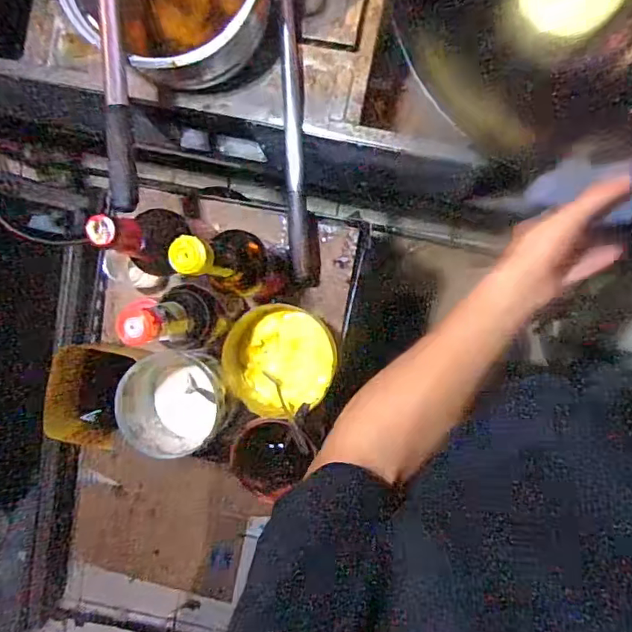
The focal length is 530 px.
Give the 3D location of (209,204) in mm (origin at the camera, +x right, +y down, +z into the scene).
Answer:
(-144, -149, 724)

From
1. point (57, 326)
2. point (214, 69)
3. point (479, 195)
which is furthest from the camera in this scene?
point (57, 326)

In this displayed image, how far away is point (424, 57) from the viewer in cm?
67.9

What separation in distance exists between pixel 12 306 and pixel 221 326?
747mm

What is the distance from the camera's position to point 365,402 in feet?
1.484

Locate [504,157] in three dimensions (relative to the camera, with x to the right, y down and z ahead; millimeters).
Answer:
(242, -201, 690)

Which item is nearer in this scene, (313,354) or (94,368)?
(313,354)

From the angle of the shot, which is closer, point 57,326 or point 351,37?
point 351,37

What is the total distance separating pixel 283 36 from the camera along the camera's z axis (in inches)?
24.49

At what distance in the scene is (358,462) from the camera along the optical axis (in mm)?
427

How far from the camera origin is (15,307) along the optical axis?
1.148m

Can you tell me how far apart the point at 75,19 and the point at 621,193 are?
21.91 inches

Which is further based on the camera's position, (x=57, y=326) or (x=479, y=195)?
(x=57, y=326)

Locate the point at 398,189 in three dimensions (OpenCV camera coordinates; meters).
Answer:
(0.110, -0.166, 0.710)

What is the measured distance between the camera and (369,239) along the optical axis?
700 millimetres

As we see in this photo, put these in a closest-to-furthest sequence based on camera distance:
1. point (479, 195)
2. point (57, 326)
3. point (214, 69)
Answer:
point (214, 69) → point (479, 195) → point (57, 326)

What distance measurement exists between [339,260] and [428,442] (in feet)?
1.059

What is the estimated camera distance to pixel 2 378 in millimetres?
1111

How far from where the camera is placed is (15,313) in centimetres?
115.1

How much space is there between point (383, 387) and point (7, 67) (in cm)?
63.3

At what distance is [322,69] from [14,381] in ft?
3.113

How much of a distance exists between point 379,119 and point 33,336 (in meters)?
0.919

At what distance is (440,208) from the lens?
71.2 cm
